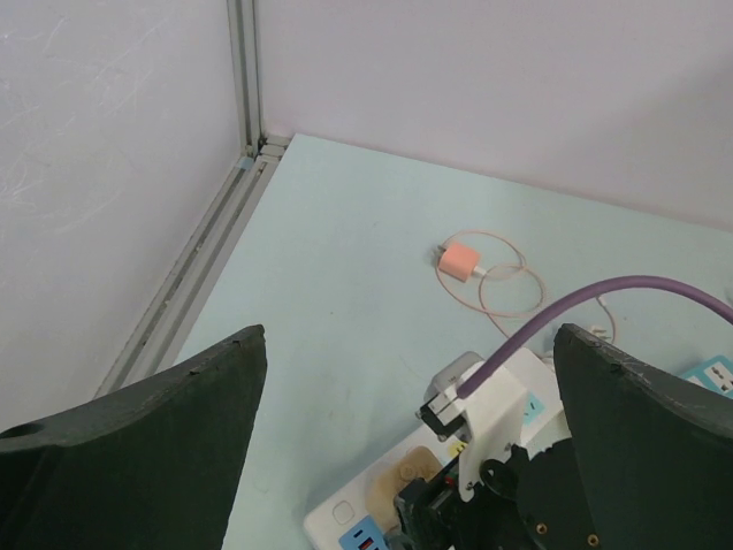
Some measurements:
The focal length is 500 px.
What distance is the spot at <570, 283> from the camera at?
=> Approx. 0.666m
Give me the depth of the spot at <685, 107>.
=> Approx. 0.658m
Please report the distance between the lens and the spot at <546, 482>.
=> Approx. 0.229m
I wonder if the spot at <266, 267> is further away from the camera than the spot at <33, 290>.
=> Yes
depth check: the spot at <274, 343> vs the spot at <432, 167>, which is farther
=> The spot at <432, 167>
